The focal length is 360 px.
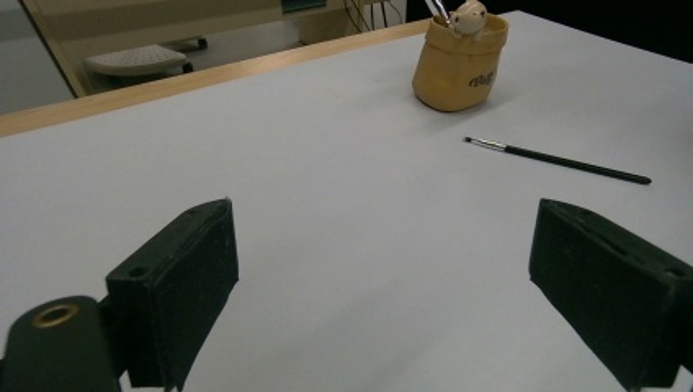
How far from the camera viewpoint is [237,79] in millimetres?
449

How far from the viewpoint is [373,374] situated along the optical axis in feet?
0.583

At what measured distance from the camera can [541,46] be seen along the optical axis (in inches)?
19.94

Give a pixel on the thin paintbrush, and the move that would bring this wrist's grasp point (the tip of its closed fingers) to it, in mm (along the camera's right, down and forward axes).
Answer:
[564,162], offset (178, -37, 191)

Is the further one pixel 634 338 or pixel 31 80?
pixel 31 80

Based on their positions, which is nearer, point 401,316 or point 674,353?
point 674,353

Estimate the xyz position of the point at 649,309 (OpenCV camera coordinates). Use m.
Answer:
(0.054, 0.020, 0.063)

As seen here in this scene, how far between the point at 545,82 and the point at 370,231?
324mm

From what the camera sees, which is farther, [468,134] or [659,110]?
[659,110]

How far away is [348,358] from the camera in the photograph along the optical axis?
0.184m

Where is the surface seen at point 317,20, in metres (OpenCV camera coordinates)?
(-0.157, -0.945, 1.898)

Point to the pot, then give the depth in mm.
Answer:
(461, 69), 334 mm

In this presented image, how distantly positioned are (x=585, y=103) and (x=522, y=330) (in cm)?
30.7

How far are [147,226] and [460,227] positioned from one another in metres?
0.219

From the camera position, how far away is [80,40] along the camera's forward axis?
1.157 metres

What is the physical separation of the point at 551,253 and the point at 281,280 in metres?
0.162

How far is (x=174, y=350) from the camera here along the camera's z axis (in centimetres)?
6.5

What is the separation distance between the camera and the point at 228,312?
0.201 m

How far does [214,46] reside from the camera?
2081mm
